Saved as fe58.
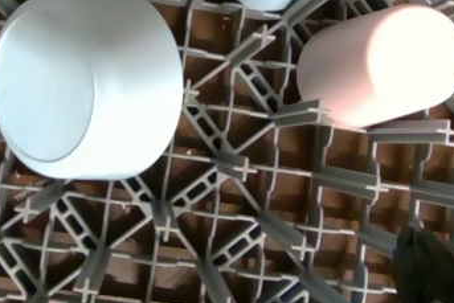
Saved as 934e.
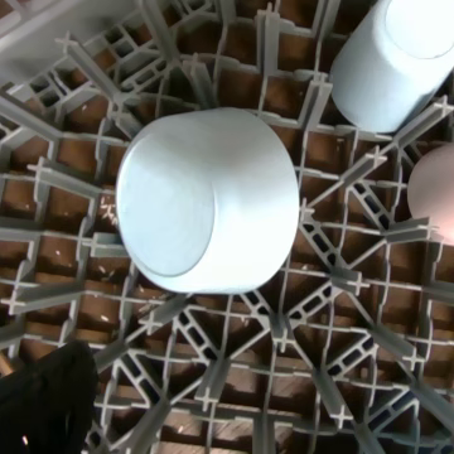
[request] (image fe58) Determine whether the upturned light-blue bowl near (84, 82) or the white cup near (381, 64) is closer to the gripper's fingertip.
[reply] the upturned light-blue bowl
